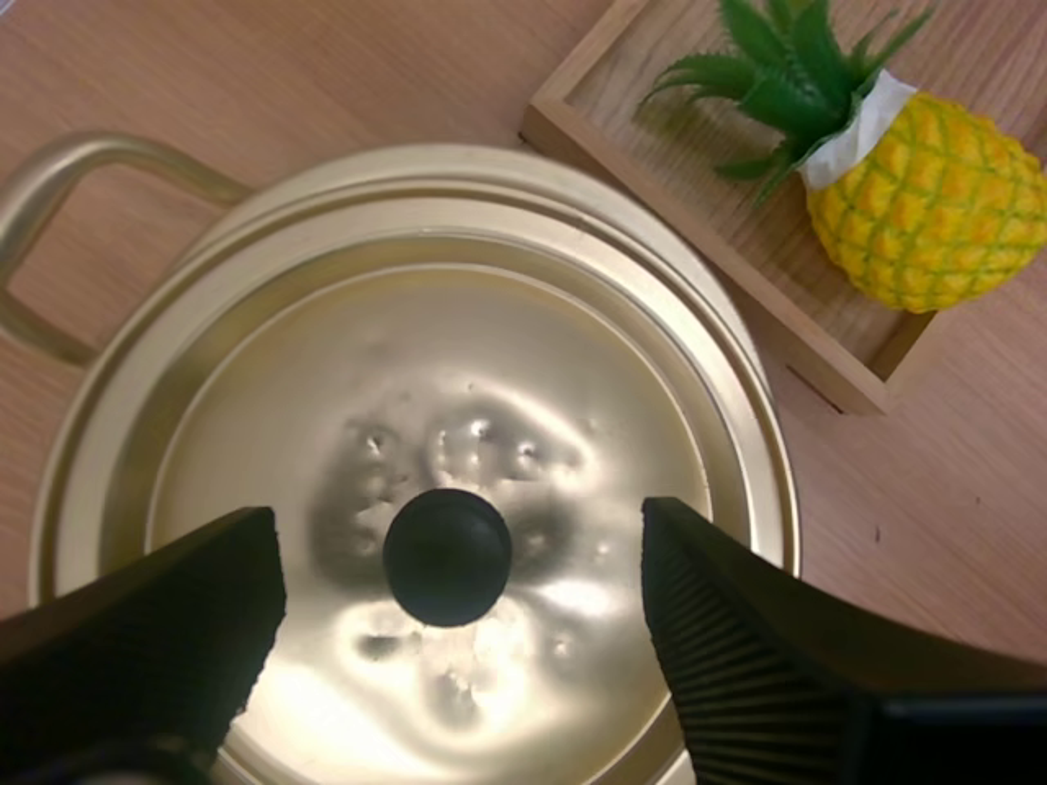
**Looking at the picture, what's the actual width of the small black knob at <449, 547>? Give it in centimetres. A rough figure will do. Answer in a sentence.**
The span of the small black knob at <449, 547> from edge to edge is 3 centimetres.

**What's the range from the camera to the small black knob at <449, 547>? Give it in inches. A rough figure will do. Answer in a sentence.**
The range from the camera to the small black knob at <449, 547> is 5 inches.

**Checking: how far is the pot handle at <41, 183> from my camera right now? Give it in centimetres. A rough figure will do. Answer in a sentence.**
In this image, the depth of the pot handle at <41, 183> is roughly 12 centimetres.

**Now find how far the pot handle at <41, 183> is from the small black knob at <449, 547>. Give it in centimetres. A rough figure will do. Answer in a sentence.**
The vector from the small black knob at <449, 547> to the pot handle at <41, 183> has a length of 10 centimetres.

